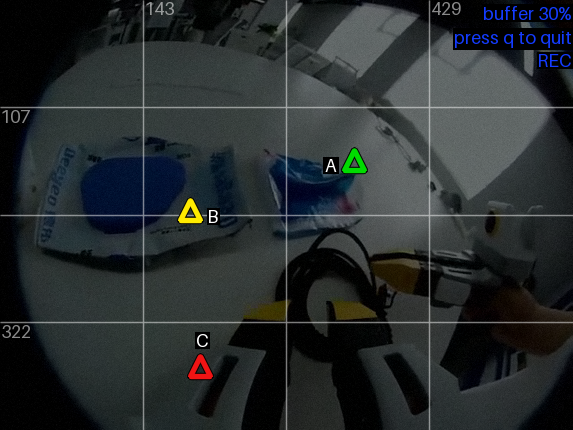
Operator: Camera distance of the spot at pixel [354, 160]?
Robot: 376 mm
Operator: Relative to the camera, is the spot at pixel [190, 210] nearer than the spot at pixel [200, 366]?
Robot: no
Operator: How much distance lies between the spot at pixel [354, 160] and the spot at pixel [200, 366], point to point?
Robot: 406 mm
